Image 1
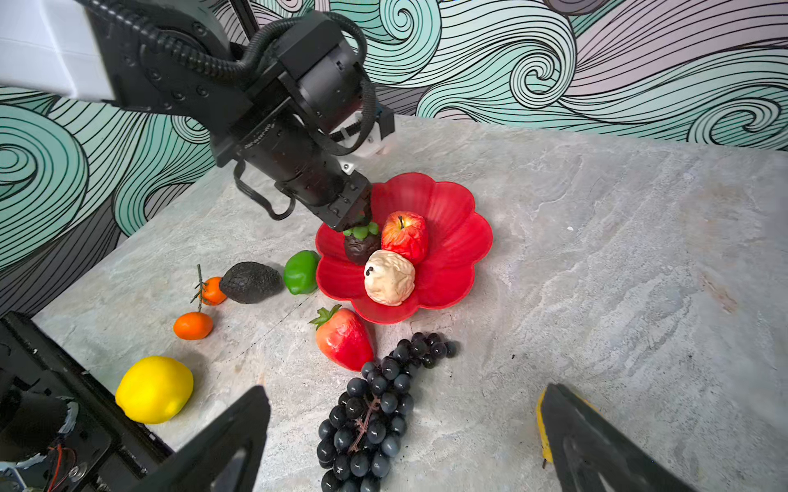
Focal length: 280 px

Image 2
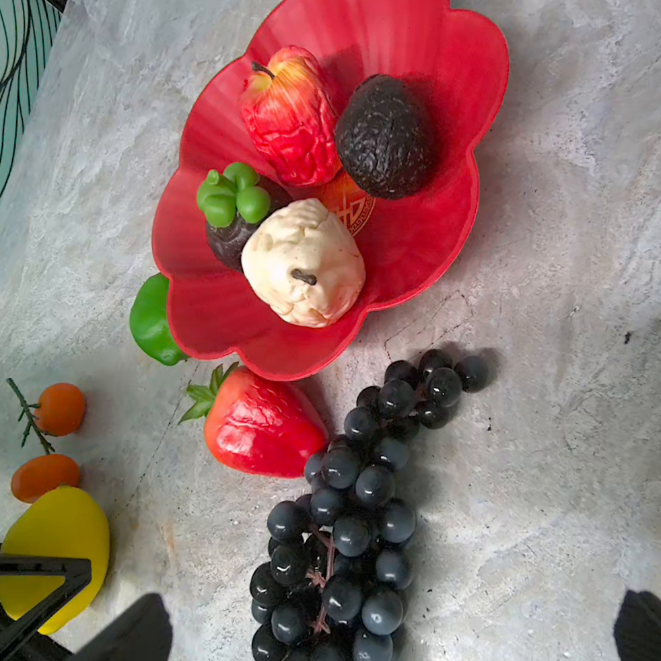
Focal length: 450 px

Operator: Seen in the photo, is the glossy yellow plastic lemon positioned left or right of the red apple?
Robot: left
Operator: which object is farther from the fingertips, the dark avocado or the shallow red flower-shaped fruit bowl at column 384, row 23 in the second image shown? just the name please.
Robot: the shallow red flower-shaped fruit bowl
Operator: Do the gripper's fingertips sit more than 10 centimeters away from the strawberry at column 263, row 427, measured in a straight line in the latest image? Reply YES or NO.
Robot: YES
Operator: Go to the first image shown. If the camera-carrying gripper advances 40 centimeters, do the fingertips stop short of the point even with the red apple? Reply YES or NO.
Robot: NO
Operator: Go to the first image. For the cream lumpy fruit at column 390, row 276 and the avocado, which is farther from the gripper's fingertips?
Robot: the avocado
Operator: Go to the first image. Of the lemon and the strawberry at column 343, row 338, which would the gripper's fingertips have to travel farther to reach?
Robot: the lemon
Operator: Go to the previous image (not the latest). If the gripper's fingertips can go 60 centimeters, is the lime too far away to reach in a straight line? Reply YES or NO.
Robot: NO
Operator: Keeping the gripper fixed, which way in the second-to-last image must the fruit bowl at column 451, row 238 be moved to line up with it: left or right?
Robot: left
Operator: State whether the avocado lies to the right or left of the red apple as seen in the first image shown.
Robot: left
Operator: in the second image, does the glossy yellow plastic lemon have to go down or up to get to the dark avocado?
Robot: up
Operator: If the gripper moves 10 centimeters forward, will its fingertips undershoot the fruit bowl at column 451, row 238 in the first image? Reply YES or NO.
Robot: YES
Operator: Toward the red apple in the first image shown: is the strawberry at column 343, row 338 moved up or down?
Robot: up
